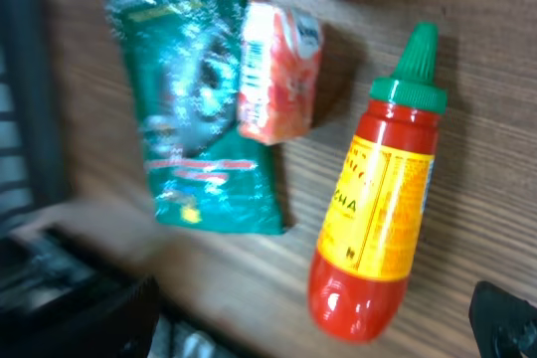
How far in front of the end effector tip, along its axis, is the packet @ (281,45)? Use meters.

approx. 0.106 m

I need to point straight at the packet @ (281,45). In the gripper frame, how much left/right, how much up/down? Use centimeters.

1.8 cm to the left, 6.5 cm up

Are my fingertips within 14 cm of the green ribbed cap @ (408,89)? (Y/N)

Y

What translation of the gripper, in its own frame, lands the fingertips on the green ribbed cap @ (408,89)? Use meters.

0.045 m to the right, 0.045 m up, 0.090 m forward

